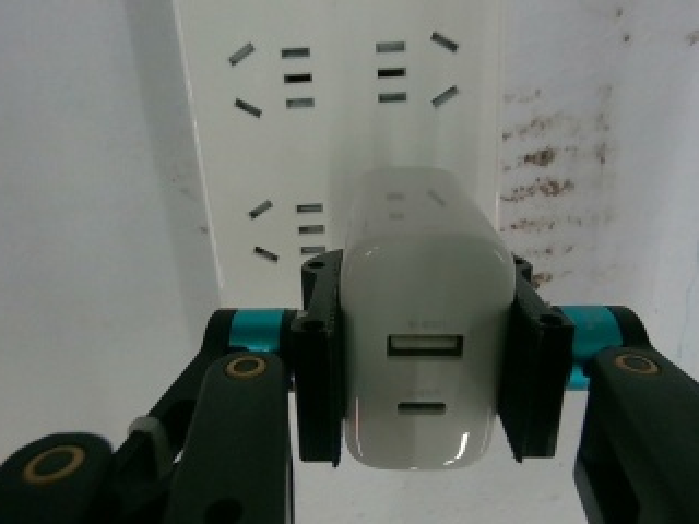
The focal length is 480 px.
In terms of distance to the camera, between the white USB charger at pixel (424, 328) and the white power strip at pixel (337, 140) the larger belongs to the white power strip.
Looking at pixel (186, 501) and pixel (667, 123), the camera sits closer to pixel (186, 501).
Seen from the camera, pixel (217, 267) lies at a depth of 15 cm.
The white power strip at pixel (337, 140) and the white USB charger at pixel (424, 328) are 7 cm apart.
